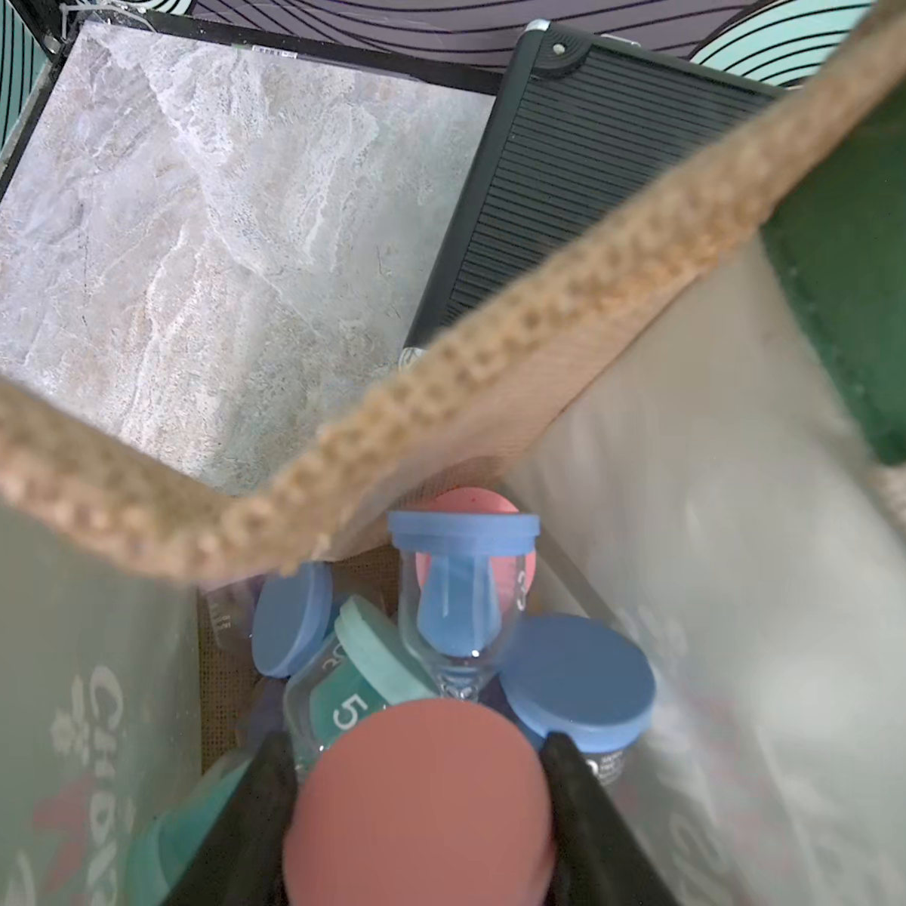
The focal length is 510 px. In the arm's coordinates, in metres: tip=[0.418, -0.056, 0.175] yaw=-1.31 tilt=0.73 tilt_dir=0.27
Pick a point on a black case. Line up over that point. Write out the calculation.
Black case: at (603, 111)
Spot straight below the gripper: (410, 750)
Error right in the image ≈ 0.098 m
Error up in the image ≈ 0.251 m
Image right, in the arm's axes = (cos(yaw), sin(yaw)) = (cos(-1.31), sin(-1.31)) = (0.258, -0.966)
Image up, in the arm's axes = (-sin(yaw), cos(yaw)) = (0.966, 0.258)
Move = error right × image right + error up × image up = 0.098 × (0.258, -0.966) + 0.251 × (0.966, 0.258) = (0.268, -0.030) m
New position = tip + move = (0.418, -0.056) + (0.268, -0.030) = (0.686, -0.086) m
Length of the move = √(0.268² + (-0.030)²) = 0.270 m
Already lined up (within 0.02 m)? 0.270 ≥ 0.02, so no
